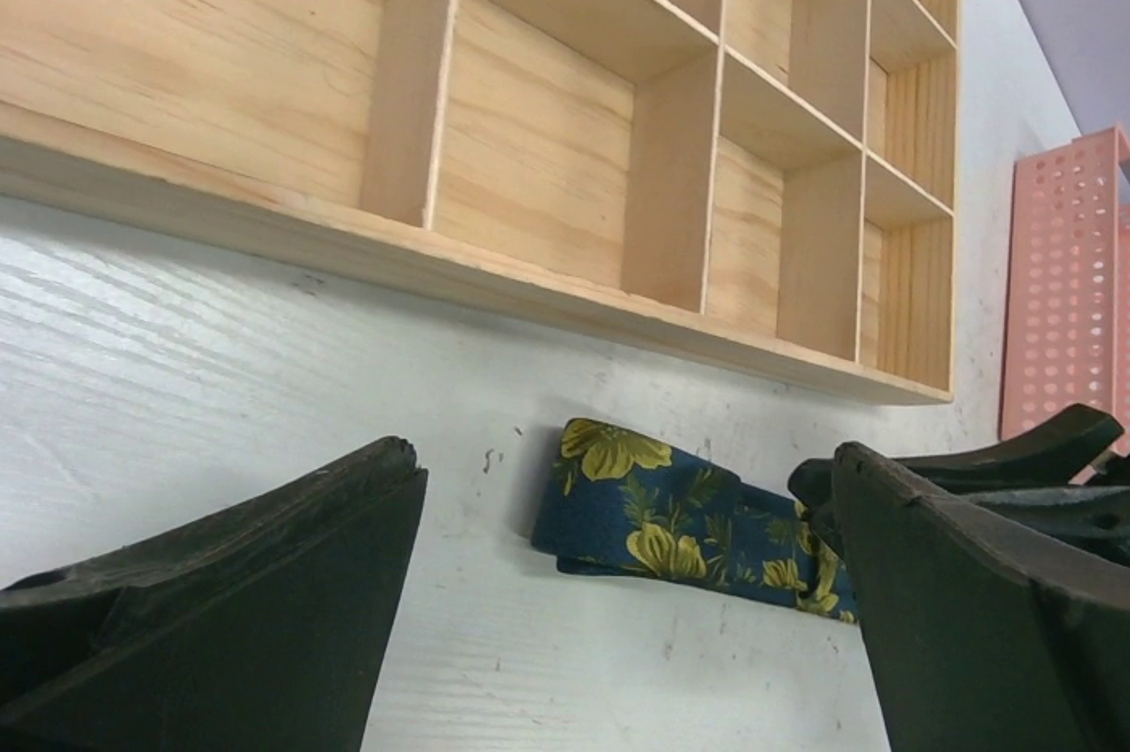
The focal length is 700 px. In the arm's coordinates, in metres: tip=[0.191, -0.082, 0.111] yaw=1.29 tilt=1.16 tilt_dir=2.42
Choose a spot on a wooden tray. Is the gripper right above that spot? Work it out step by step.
Wooden tray: pixel (623, 158)
Going straight down, the gripper lands at: (401, 445)
Error right in the picture ≈ 0.089 m
Error up in the picture ≈ 0.120 m
Picture right, in the arm's axes = (cos(yaw), sin(yaw)) = (cos(1.29), sin(1.29)) = (0.277, 0.961)
Picture up, in the arm's axes = (-sin(yaw), cos(yaw)) = (-0.961, 0.277)
Move = error right × picture right + error up × picture up = 0.089 × (0.277, 0.961) + 0.120 × (-0.961, 0.277) = (-0.091, 0.119) m
Goal = tip + move = (0.191, -0.082) + (-0.091, 0.119) = (0.100, 0.037) m
Length of the move = √((-0.091)² + 0.119²) = 0.150 m
Lined up (within 0.02 m)? 0.150 ≥ 0.02, so no
